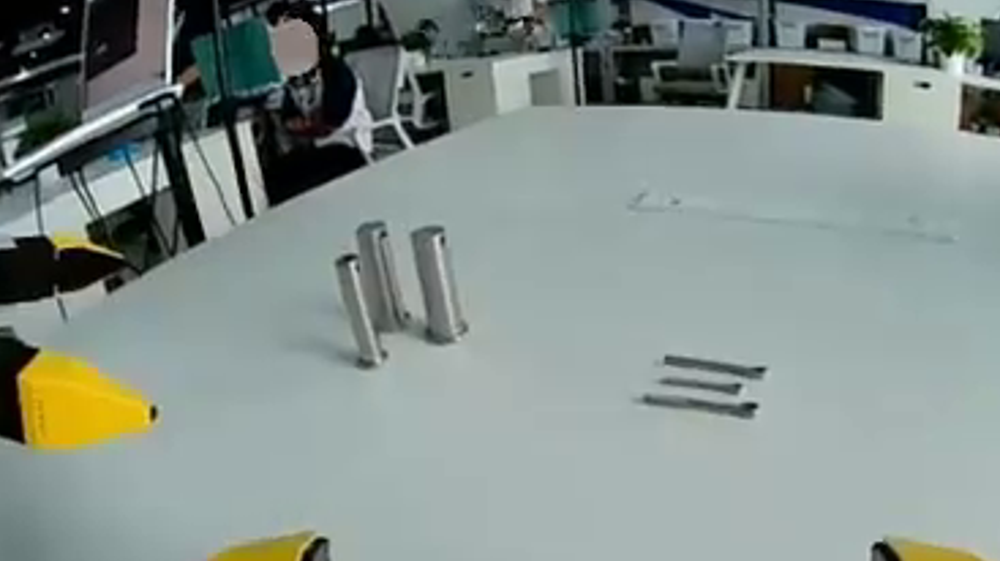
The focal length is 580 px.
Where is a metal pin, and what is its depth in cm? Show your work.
Position in the image: (445, 322)
Endpoints: (430, 226), (449, 342)
Apparent size = √((449 - 430)² + (342 - 226)²) = 118 px
Real size ≈ 6.7 cm
Depth = focal length × real size / apparent size = 580 × 6.7 / 118 = 32.9 cm
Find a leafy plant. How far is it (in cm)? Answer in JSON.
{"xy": [949, 34], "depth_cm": 236.9}
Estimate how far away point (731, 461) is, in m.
0.221
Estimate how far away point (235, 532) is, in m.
0.195
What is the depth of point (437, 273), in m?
0.310
